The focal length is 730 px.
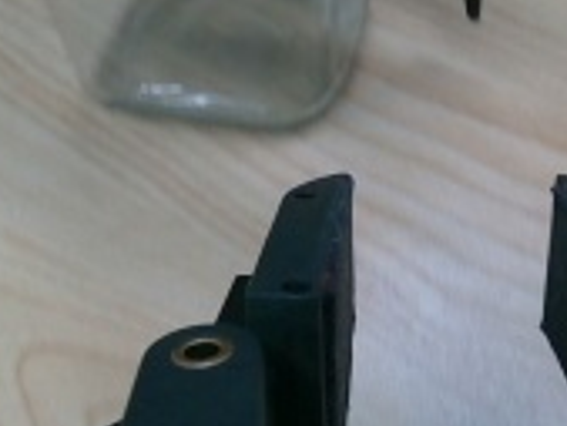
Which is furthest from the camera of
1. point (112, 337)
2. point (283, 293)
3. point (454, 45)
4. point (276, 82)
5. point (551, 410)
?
point (454, 45)

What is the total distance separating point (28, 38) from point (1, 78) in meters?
0.02

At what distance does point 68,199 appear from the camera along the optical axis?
0.607 ft

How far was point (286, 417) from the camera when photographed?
7.6 cm

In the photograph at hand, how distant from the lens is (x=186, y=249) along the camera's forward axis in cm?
17.1

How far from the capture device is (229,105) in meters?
0.19

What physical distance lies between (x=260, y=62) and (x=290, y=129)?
0.02m

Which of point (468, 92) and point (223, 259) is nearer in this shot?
point (223, 259)

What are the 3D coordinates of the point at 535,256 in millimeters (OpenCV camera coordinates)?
(57, 10, 160)

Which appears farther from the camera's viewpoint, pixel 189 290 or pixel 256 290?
pixel 189 290

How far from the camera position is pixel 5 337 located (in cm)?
16.3

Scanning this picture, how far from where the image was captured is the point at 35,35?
0.23 meters

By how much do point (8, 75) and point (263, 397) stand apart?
177 millimetres

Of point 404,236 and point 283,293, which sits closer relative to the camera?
point 283,293

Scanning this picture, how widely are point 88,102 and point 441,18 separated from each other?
10.3cm

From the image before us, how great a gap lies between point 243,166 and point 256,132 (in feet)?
0.04

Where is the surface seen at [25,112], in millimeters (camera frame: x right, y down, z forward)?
(-67, -27, 206)

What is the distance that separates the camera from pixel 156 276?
6.62 inches

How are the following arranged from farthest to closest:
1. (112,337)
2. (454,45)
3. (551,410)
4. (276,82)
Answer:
1. (454,45)
2. (276,82)
3. (112,337)
4. (551,410)

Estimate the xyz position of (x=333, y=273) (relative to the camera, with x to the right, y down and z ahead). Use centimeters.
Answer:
(0.6, 0.7, 8.0)

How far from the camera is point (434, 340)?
0.492 ft

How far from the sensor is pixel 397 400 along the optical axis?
0.469 ft
